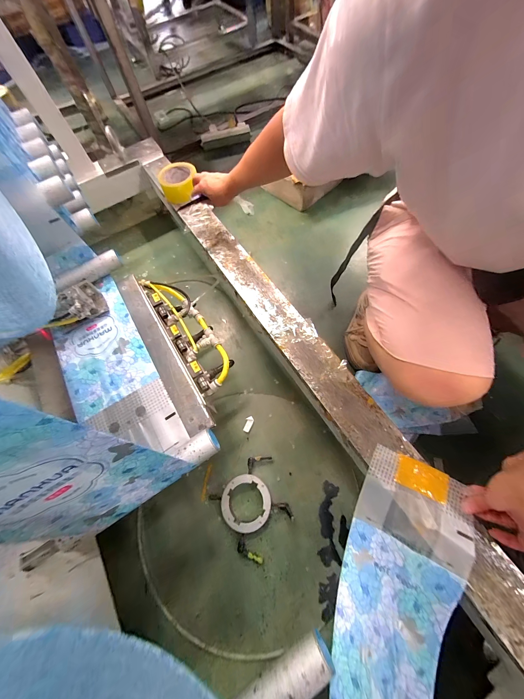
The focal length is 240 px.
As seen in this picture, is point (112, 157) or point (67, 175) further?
point (112, 157)

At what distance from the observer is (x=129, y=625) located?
1.571 feet

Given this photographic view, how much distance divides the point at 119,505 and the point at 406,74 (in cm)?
49.9

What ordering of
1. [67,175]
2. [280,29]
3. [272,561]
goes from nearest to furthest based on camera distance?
1. [272,561]
2. [67,175]
3. [280,29]

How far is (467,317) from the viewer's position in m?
0.316

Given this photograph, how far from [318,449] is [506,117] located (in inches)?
22.84

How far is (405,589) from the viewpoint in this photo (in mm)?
350

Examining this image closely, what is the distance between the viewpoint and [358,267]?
2.627ft

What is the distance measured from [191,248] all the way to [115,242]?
0.304m

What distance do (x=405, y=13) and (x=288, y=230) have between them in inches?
29.93

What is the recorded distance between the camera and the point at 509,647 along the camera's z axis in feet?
0.996

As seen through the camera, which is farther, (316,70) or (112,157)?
(112,157)

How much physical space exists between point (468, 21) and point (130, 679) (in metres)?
0.400

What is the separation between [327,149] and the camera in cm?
26.2

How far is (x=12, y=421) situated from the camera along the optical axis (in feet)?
0.478

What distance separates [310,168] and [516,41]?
186 millimetres

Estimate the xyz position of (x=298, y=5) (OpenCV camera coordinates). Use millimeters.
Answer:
(247, -2307, 1637)

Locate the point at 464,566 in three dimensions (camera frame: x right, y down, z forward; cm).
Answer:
(27.9, 29.9, 33.6)

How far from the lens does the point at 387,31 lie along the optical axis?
0.513 feet

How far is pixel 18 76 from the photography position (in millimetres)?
577

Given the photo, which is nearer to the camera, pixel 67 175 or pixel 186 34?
pixel 67 175

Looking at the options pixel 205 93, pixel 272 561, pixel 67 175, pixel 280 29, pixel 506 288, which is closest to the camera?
pixel 506 288

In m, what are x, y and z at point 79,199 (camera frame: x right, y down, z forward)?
(-0.420, -0.344, 0.560)
